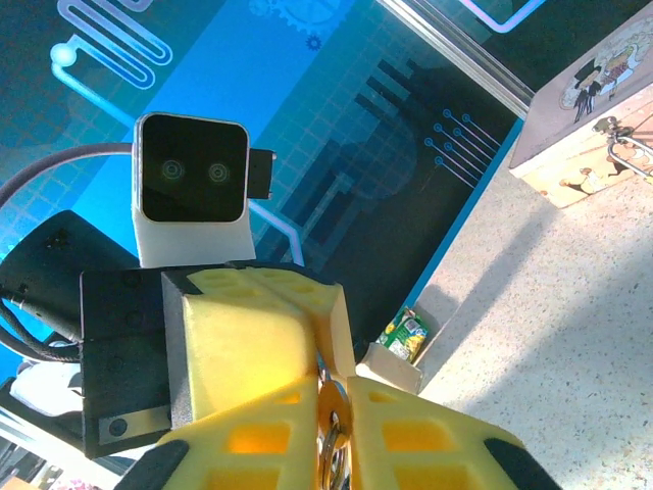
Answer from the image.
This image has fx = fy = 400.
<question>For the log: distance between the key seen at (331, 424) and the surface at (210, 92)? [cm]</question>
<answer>77.2cm</answer>
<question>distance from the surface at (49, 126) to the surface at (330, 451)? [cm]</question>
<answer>82.7cm</answer>
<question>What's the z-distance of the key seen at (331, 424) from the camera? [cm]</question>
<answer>8.2cm</answer>
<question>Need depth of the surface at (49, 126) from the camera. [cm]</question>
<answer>69.4cm</answer>
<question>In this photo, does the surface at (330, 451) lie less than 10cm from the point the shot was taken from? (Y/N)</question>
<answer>Y</answer>
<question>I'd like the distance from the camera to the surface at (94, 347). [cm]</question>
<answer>13.7cm</answer>
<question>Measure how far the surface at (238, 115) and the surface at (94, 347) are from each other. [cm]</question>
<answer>68.6cm</answer>
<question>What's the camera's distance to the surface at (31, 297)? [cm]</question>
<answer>19.3cm</answer>
